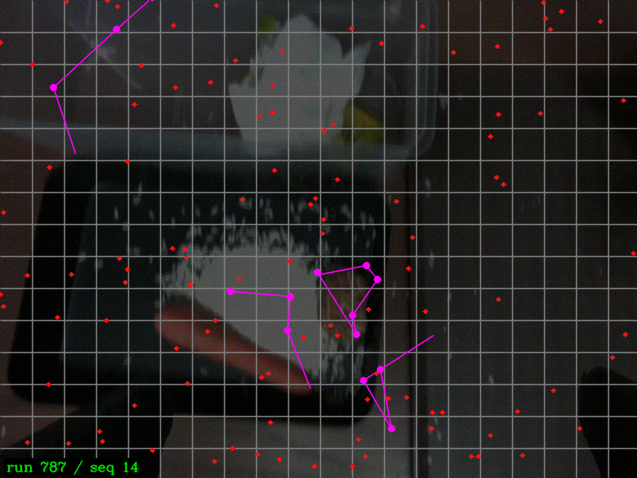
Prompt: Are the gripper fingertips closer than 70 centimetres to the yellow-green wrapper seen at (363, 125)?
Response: yes

